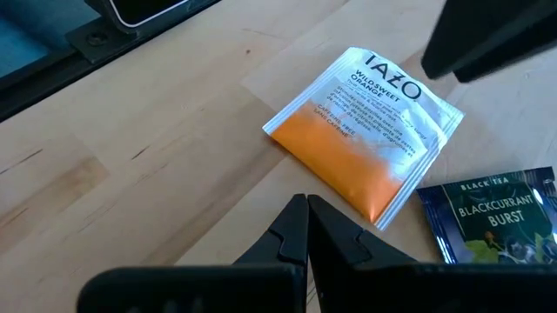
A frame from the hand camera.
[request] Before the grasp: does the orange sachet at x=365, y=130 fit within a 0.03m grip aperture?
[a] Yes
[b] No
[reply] b
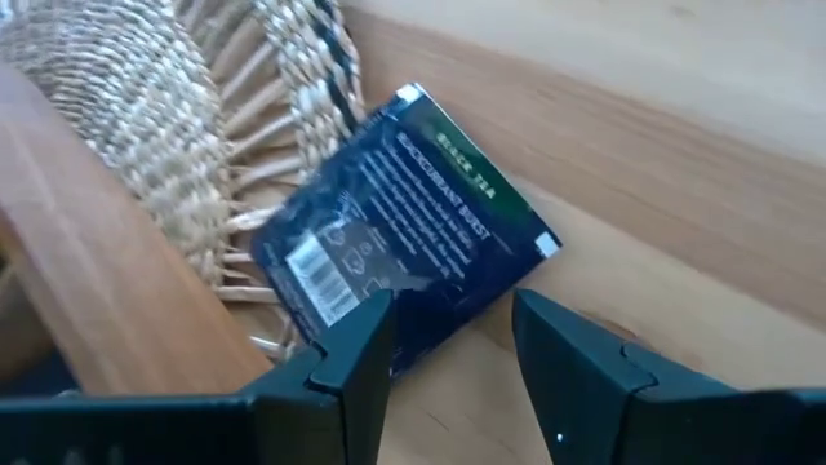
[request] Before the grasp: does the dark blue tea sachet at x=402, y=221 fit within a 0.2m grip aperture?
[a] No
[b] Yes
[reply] b
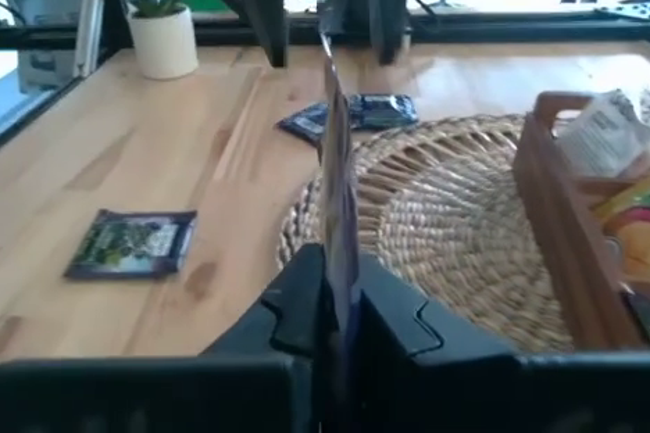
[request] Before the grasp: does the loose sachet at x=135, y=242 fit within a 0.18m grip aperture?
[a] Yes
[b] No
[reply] a
